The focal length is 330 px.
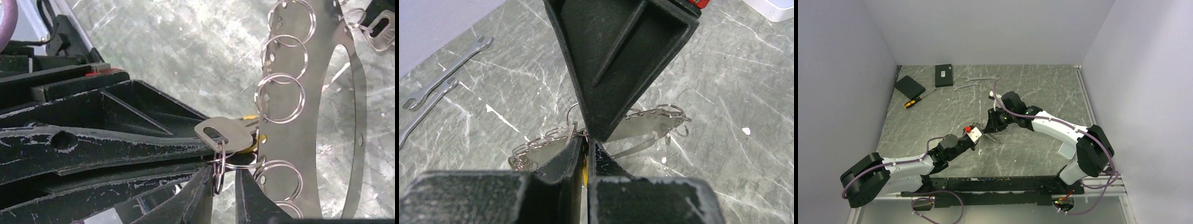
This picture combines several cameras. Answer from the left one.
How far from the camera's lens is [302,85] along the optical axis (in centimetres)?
15.9

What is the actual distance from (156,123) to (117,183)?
0.034m

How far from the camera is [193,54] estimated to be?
0.336m

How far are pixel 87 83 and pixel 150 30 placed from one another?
21.6 centimetres

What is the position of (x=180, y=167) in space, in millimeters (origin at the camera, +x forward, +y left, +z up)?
(149, 7, -25)

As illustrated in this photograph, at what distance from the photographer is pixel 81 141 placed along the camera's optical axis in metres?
0.140

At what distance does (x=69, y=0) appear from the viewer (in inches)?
19.25

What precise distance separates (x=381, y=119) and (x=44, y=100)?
20.5 cm

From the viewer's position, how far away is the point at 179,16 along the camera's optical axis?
34.5 cm

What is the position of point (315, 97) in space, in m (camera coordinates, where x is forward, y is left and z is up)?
(0.162, -0.060, 0.007)

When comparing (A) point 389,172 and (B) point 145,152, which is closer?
(B) point 145,152

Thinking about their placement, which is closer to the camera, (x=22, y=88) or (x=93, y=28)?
(x=22, y=88)

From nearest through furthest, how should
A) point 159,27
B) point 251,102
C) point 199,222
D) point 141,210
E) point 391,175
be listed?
point 199,222 → point 391,175 → point 251,102 → point 159,27 → point 141,210

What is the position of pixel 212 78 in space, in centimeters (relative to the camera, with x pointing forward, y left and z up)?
(32.1, -1.6, 3.1)

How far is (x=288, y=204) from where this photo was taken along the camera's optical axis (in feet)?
0.522

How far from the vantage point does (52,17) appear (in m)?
0.453

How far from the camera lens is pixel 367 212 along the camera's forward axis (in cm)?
22.7

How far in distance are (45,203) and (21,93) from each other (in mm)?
56

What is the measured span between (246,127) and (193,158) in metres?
0.031

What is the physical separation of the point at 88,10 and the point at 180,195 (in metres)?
0.408

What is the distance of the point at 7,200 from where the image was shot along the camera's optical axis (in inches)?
5.48

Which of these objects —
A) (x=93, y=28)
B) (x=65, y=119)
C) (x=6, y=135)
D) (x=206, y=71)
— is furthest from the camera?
(x=93, y=28)

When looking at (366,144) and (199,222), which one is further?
(366,144)
